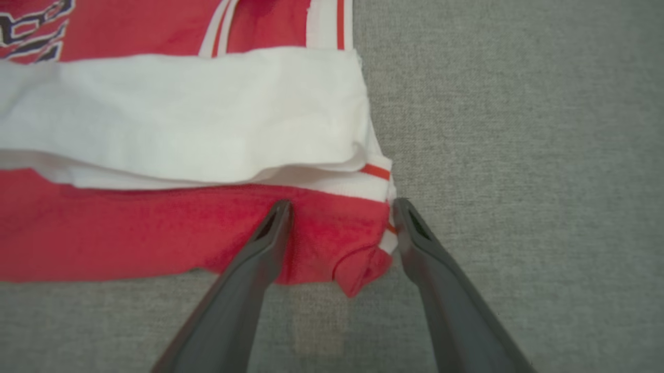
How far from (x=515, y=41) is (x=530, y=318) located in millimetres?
125

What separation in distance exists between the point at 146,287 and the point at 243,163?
0.202 feet

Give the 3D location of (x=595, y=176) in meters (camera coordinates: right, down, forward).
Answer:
(0.108, -0.003, 0.100)

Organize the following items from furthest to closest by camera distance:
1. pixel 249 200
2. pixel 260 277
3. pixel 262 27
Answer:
pixel 262 27 → pixel 249 200 → pixel 260 277

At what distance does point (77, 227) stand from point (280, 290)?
0.274ft

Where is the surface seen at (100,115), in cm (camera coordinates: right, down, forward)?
(-7.9, -2.4, 8.6)

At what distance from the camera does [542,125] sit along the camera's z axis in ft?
0.354

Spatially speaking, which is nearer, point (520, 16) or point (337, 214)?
point (337, 214)

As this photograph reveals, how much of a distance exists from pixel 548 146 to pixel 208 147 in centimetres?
13.4

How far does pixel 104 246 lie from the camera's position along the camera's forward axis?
9.5 cm

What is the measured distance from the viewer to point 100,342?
91mm

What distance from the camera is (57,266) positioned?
0.095 meters

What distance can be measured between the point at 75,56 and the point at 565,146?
0.725 ft

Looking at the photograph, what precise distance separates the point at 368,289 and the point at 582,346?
0.249ft

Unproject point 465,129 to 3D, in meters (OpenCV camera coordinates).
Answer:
(0.057, -0.024, 0.108)

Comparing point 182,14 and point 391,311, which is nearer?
point 391,311

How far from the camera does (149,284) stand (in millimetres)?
95

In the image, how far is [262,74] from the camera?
0.095 m

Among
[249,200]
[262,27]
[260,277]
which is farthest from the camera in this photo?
[262,27]

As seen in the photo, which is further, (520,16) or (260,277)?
(520,16)

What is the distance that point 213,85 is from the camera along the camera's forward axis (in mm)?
94

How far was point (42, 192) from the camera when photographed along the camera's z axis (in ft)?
0.321

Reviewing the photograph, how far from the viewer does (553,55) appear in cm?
12.0
